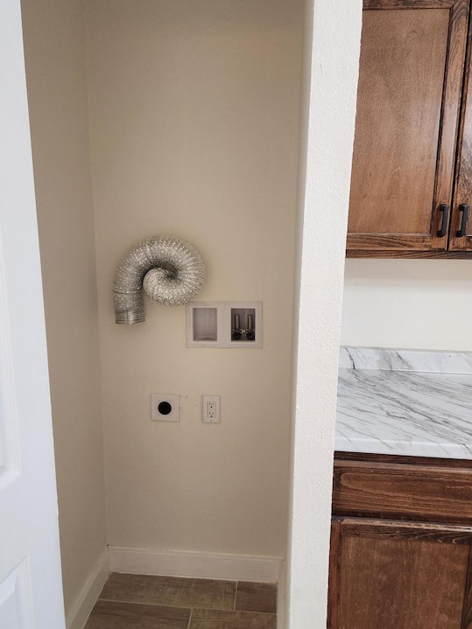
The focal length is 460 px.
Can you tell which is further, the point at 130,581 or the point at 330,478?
the point at 130,581

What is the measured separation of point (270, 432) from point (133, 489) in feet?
2.24

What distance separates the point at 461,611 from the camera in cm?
133

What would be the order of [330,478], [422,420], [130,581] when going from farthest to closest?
1. [130,581]
2. [422,420]
3. [330,478]

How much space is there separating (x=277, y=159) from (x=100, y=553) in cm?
187

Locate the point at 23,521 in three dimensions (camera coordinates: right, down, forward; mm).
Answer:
(-457, 447, 1003)

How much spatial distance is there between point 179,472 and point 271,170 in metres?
1.37

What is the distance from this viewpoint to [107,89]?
1.83 m

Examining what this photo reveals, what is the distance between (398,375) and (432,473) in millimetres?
580

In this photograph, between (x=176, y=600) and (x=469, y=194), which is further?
(x=176, y=600)

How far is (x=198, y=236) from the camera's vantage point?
190 cm

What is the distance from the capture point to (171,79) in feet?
5.88

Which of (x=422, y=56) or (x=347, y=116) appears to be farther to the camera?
(x=422, y=56)

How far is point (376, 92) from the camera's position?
1437 mm

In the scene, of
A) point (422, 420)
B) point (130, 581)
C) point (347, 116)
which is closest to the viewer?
point (347, 116)

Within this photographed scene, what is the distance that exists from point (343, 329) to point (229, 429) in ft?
2.17

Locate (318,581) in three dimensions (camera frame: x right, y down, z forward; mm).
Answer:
(215, 697, 1203)

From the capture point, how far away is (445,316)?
1.84 meters

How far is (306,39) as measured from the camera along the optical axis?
4.08ft

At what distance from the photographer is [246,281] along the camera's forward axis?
1908 mm

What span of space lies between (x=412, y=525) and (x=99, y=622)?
52.9 inches

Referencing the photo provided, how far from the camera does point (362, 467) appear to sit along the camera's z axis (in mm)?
1303

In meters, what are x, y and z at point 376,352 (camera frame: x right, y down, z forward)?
(0.57, 0.16, 1.87)
